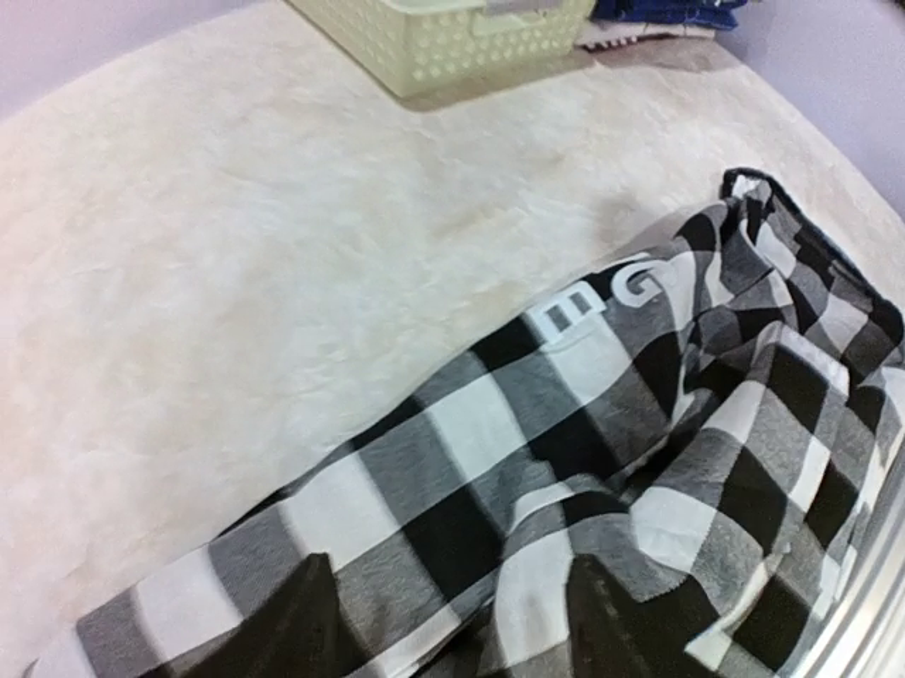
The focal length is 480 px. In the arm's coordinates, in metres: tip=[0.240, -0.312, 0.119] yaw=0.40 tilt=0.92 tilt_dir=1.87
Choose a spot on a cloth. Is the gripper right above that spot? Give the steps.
Cloth: at (670, 444)
Spot straight below the gripper: (417, 570)
Offset right in the picture ~ 0.113 m
Offset up in the picture ~ 0.051 m
Picture right, in the arm's axes = (cos(yaw), sin(yaw)) = (cos(0.40), sin(0.40)) = (0.921, 0.389)
Picture up, in the arm's axes = (-sin(yaw), cos(yaw)) = (-0.389, 0.921)
Move = offset right * picture right + offset up * picture up = 0.113 * (0.921, 0.389) + 0.051 * (-0.389, 0.921) = (0.084, 0.091) m
New position = tip + move = (0.240, -0.312) + (0.084, 0.091) = (0.324, -0.221) m
Distance to move = sqrt(0.084**2 + 0.091**2) = 0.124 m
Lined up (within 0.02 m)? 0.124 >= 0.02, so no
